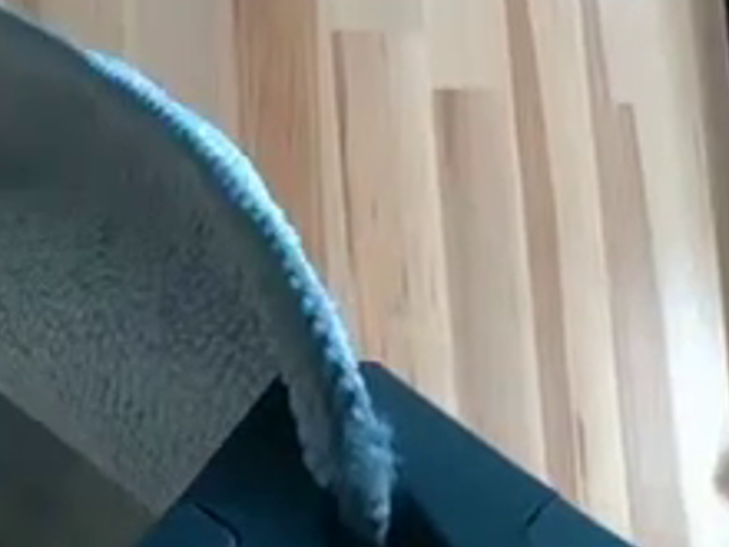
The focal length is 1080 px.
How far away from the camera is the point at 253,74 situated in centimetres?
41.1

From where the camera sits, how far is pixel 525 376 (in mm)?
473

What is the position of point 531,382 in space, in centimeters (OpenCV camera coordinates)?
(7.0, 4.6, 47.5)

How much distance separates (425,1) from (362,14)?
33mm

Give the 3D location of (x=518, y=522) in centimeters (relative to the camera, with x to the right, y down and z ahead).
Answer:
(1.0, 1.6, 7.3)

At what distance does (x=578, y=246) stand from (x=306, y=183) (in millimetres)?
140

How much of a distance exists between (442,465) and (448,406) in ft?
1.220

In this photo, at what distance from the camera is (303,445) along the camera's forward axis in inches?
3.31

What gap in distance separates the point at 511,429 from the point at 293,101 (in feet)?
0.550

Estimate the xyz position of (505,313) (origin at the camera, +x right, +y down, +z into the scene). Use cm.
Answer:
(5.8, 1.6, 47.0)

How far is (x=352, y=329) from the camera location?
1.404ft

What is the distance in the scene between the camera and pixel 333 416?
84mm

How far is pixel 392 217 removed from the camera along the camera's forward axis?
441 mm

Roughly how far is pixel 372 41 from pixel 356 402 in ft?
1.221

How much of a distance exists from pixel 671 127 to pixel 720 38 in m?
0.062

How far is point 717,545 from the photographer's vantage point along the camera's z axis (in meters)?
0.528

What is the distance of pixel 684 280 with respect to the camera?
0.529m

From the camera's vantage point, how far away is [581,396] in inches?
19.27
